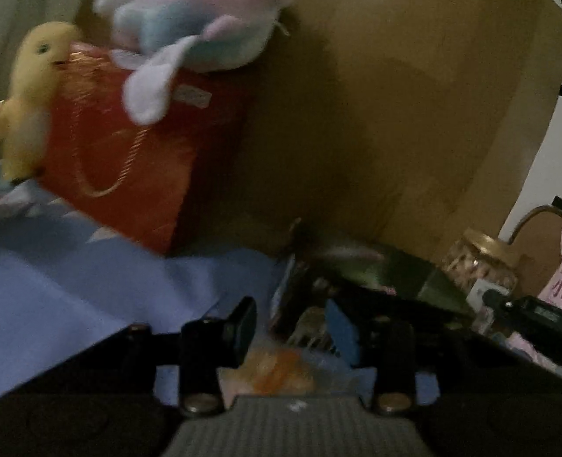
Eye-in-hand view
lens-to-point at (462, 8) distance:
30 cm.
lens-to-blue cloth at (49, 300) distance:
21 cm.
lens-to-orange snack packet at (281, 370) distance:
21 cm.
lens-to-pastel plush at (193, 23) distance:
24 cm.
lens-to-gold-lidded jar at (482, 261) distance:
35 cm.
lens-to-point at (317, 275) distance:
26 cm.
